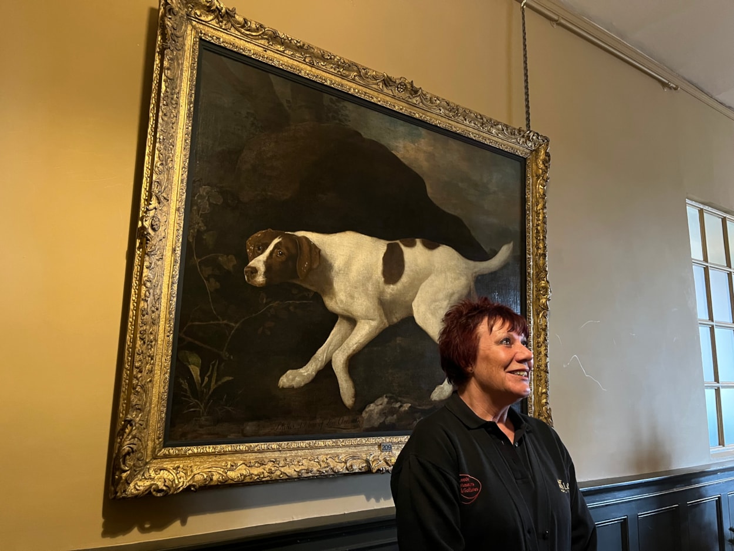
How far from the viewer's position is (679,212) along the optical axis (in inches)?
144

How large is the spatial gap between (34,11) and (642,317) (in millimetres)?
3333

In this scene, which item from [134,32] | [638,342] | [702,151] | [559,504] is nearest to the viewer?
[559,504]

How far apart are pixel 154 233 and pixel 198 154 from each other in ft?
1.10

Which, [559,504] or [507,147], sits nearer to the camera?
[559,504]

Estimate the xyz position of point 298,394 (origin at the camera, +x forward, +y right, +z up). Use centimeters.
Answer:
(189, -25, -43)

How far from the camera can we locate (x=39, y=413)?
1.51 m

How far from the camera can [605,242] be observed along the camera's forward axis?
123 inches

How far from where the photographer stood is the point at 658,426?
3145 millimetres

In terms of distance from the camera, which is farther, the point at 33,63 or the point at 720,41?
the point at 720,41

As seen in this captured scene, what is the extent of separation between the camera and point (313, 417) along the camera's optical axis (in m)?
1.90

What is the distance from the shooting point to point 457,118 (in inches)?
97.7

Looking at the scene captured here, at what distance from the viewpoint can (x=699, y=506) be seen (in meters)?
3.22

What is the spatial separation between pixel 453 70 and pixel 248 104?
120cm

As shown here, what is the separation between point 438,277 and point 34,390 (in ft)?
5.05

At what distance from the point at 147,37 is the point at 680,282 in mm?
3440

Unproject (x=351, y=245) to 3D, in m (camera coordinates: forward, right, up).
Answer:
(2.11, -0.06, 0.12)

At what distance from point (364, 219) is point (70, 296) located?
1.10 m

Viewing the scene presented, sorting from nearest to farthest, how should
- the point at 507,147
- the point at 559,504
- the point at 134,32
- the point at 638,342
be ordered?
the point at 559,504, the point at 134,32, the point at 507,147, the point at 638,342

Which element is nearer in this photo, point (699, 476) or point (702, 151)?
point (699, 476)

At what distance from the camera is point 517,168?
2691 mm

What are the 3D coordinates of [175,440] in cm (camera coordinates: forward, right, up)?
(163, -60, -51)

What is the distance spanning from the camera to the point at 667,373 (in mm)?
3262
